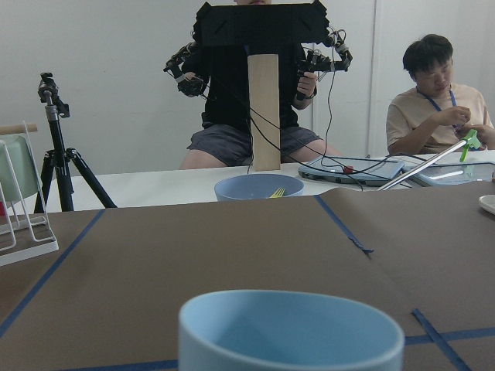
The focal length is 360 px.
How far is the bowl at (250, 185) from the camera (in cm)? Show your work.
Actual span: about 19.7 cm
Edge pixels: (214, 189), (303, 183)
Apparent span = sqrt((303 - 214)^2 + (189 - 183)^2) = 89 px
Distance from the camera = focal length * actual span / apparent span = 360 * 19.7 / 89 = 79.7 cm
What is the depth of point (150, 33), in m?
2.270
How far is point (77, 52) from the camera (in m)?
2.251
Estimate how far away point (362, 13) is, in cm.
239.6
